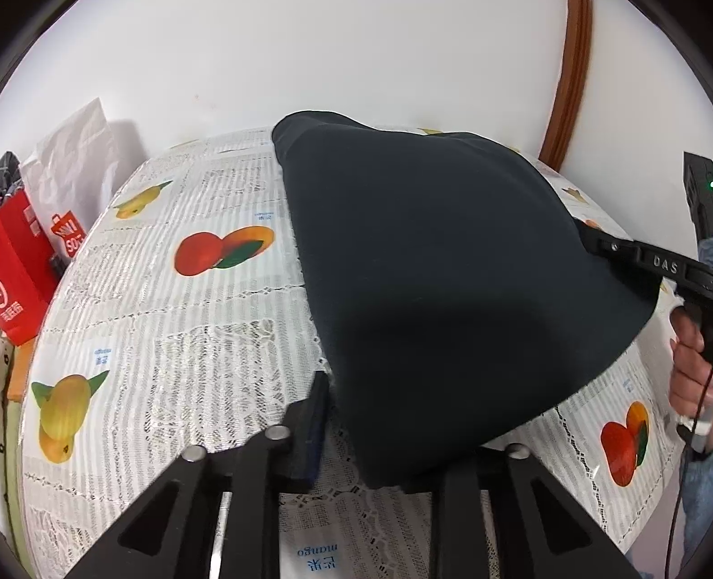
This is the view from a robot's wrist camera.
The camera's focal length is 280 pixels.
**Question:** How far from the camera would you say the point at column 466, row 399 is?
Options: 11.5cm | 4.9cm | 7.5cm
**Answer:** 7.5cm

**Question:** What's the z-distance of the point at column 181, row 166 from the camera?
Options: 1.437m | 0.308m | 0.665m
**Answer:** 0.308m

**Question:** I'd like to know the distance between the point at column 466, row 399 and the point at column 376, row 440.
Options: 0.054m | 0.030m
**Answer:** 0.030m

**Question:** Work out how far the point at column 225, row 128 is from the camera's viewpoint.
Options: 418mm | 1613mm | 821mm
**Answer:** 418mm

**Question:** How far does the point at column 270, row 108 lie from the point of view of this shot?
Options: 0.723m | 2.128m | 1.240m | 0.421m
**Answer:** 0.421m

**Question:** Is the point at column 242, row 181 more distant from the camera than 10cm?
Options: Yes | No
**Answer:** Yes

